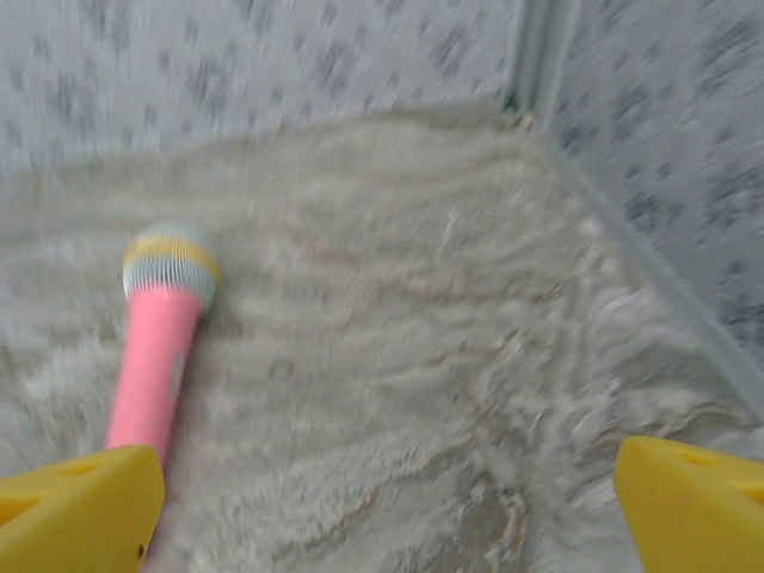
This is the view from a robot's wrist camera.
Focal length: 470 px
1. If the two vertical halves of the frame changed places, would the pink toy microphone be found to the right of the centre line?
Yes.
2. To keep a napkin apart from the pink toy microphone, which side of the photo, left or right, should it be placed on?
Right.
